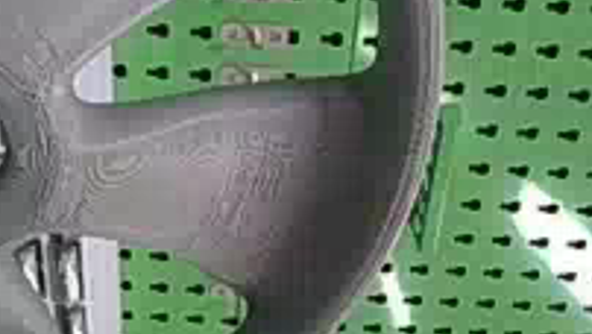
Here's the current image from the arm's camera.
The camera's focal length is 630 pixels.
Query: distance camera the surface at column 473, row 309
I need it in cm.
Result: 89.3
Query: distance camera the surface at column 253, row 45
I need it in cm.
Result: 73.3
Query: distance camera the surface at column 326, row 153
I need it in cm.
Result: 21.2
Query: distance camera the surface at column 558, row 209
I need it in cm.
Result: 83.9
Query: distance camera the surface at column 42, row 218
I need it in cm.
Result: 18.1
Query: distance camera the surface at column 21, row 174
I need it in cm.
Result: 17.3
